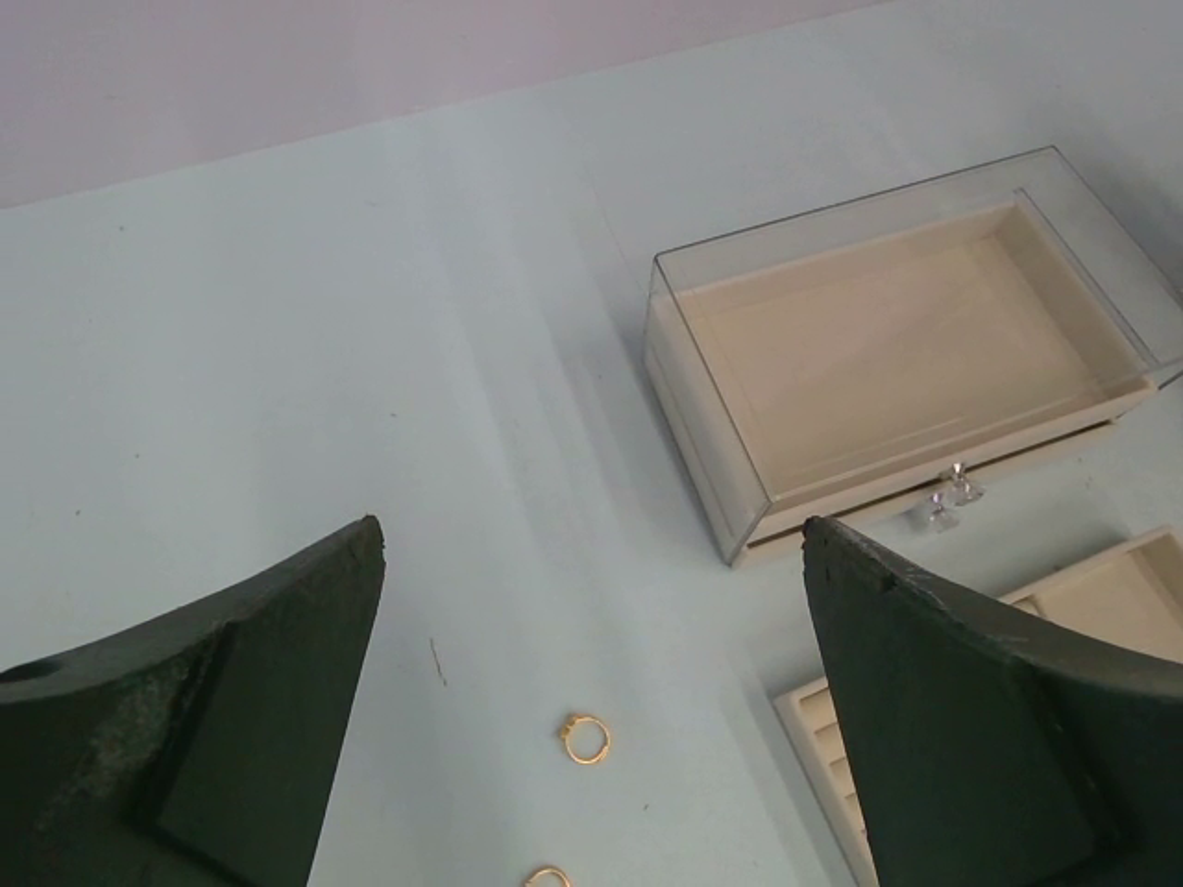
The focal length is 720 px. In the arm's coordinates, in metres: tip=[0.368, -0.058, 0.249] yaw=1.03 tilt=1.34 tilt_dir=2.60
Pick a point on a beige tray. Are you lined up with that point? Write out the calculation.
Beige tray: pixel (1119, 595)
Going straight down, the gripper lands at: (597, 695)
Gap right in the image ≈ 0.278 m
Gap up in the image ≈ 0.047 m
Image right, in the arm's axes = (cos(yaw), sin(yaw)) = (cos(1.03), sin(1.03)) = (0.515, 0.857)
Image up, in the arm's axes = (-sin(yaw), cos(yaw)) = (-0.857, 0.515)
Move = gap right × image right + gap up × image up = 0.278 × (0.515, 0.857) + 0.047 × (-0.857, 0.515) = (0.103, 0.262) m
Target = tip + move = (0.368, -0.058) + (0.103, 0.262) = (0.471, 0.204) m
Distance to move = √(0.103² + 0.262²) = 0.282 m
Lined up (within 0.02 m)? 0.282 ≥ 0.02, so no
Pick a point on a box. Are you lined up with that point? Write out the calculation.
Box: pixel (975, 318)
Going straight down, the gripper lands at: (597, 695)
Gap right in the image ≈ 0.216 m
Gap up in the image ≈ 0.196 m
Image right, in the arm's axes = (cos(yaw), sin(yaw)) = (cos(1.03), sin(1.03)) = (0.515, 0.857)
Image up, in the arm's axes = (-sin(yaw), cos(yaw)) = (-0.857, 0.515)
Move = gap right × image right + gap up × image up = 0.216 × (0.515, 0.857) + 0.196 × (-0.857, 0.515) = (-0.057, 0.286) m
Target = tip + move = (0.368, -0.058) + (-0.057, 0.286) = (0.311, 0.228) m
Distance to move = √((-0.057)² + 0.286²) = 0.292 m
Lined up (within 0.02 m)? 0.292 ≥ 0.02, so no
